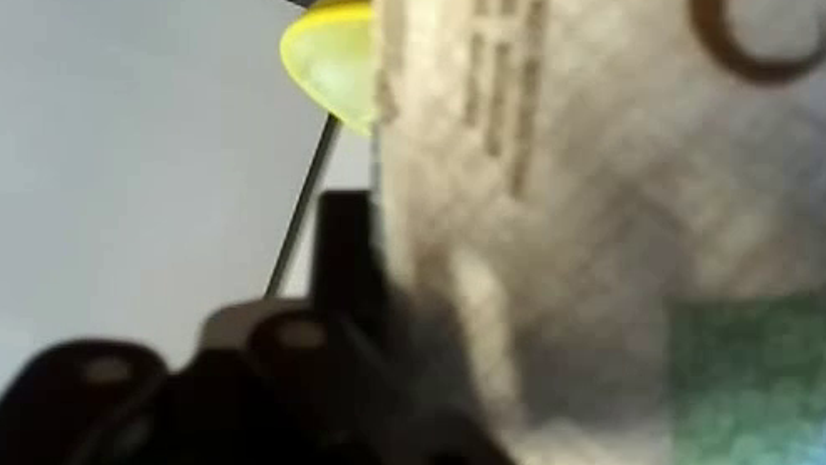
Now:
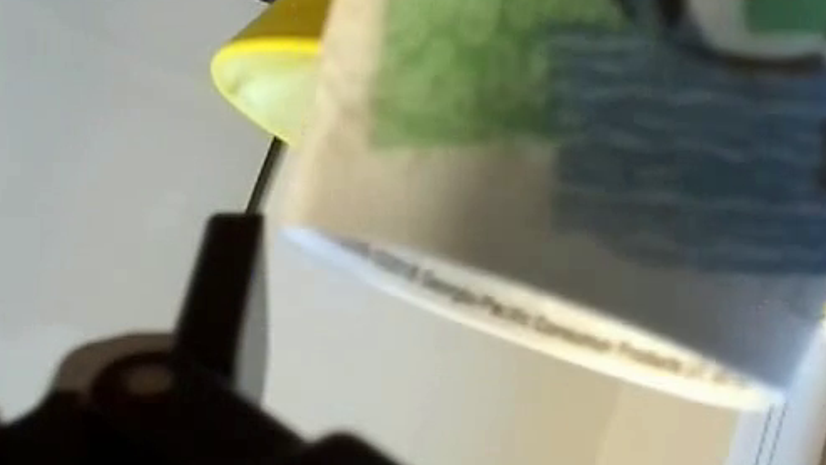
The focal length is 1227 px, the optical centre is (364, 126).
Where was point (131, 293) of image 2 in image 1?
[177, 305]
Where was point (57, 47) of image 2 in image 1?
[100, 59]
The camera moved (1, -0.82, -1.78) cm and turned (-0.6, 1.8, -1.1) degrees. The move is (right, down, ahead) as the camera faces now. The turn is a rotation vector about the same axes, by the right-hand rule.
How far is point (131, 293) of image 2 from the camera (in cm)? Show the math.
Match in image 1: (177, 305)
Lens distortion: small
Without the rotation = (177, 305) rotated by (0.6, -1.8, 1.1) degrees = (134, 289)
Disparity in y = 289 − 293 = -4 px, too small to triangulate
Estimated depth ≈ 162.2 cm
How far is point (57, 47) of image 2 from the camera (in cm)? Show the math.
Match in image 1: (100, 59)
Lens distortion: small
Without the rotation = (100, 59) rotated by (0.6, -1.8, 1.1) degrees = (61, 40)
Disparity in y = 40 − 47 = -7 px, too small to triangulate
Estimated depth ≈ 159.9 cm
